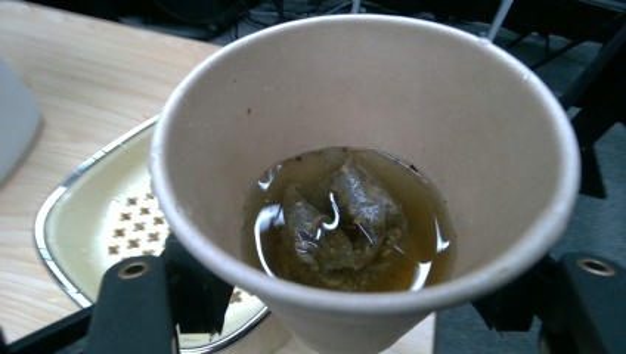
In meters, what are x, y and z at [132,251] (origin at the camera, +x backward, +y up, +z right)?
(-0.180, -0.042, -0.102)

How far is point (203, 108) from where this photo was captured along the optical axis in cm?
7.9

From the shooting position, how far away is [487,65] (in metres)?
0.08

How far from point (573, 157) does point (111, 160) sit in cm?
21.9

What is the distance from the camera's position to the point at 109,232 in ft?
0.61

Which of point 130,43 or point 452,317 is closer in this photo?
point 130,43

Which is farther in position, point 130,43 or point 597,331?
point 130,43

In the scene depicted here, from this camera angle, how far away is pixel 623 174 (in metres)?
1.18

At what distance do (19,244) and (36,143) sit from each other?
0.439 ft

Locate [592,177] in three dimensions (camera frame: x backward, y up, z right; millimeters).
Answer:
(-1163, -4, 1023)

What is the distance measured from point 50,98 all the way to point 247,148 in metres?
0.46

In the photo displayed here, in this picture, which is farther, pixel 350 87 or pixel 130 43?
pixel 130 43

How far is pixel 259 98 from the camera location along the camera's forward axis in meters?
0.09

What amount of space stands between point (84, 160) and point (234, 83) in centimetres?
35.4

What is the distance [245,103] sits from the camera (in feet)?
0.30

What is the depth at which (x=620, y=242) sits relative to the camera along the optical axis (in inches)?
39.64

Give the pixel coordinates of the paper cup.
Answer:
[369,170]

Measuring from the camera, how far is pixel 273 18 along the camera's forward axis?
6.232ft
